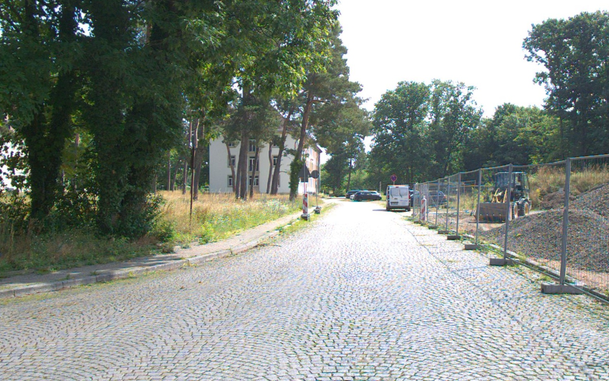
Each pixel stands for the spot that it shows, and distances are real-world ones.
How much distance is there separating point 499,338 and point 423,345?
932 millimetres

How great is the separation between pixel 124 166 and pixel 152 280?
5.53 metres

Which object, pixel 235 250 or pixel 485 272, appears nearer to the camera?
pixel 485 272

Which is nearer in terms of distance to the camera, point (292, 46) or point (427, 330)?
point (427, 330)

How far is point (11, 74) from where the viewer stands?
13.4 m

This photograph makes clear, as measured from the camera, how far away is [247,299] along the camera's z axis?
371 inches

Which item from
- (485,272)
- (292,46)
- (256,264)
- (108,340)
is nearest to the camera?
(108,340)

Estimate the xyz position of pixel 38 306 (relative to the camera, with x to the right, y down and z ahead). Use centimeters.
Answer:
(-365, 153, 957)

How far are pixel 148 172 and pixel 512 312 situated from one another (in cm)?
1189

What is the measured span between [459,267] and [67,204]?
10.0 m

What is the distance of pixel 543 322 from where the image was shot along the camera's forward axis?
25.6 ft

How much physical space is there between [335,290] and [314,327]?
2.73 meters

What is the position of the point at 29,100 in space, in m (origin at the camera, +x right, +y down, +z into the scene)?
(-5.39, -1.68, 13.68)

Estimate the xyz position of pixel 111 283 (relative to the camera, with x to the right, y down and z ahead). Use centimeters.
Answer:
(-336, 154, 1209)

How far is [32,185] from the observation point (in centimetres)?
1838

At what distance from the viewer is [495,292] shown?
9909 mm

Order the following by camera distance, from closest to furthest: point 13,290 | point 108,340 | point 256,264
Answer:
point 108,340, point 13,290, point 256,264

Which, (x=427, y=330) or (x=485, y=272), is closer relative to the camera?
(x=427, y=330)

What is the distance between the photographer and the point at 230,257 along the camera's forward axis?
16.3 m

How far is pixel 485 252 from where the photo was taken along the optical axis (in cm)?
1594

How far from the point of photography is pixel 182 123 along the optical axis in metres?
16.6

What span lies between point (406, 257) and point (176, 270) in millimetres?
4898

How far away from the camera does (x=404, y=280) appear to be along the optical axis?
11.2 m
